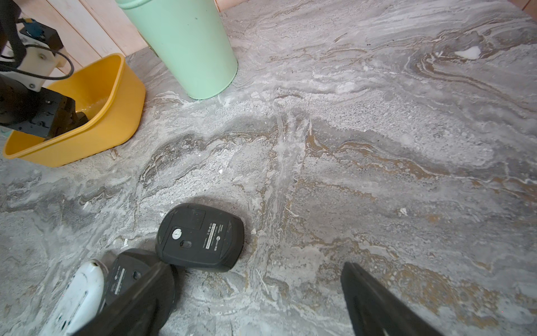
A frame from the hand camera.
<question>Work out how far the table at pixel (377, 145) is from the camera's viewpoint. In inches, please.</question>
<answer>Estimated at 8.1 in.</answer>
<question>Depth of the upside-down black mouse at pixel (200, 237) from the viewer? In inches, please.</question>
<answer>Around 7.6 in.</answer>
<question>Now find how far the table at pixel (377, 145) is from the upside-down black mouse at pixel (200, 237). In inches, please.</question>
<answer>It's about 8.3 in.</answer>
